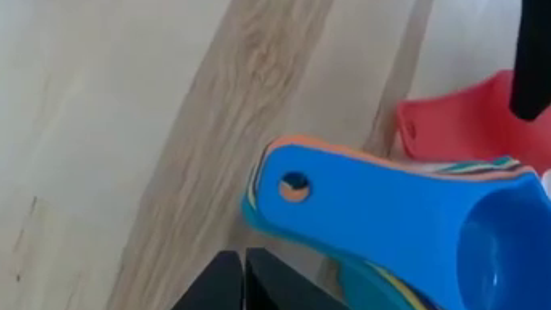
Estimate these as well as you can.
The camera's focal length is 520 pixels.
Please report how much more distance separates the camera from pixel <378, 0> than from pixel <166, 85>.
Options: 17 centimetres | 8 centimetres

8 centimetres

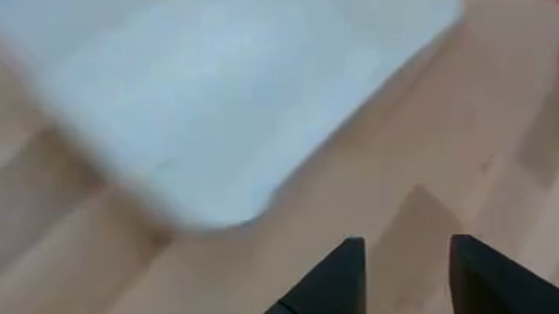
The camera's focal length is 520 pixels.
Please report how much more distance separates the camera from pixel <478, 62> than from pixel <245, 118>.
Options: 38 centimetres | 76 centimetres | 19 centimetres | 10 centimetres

10 centimetres

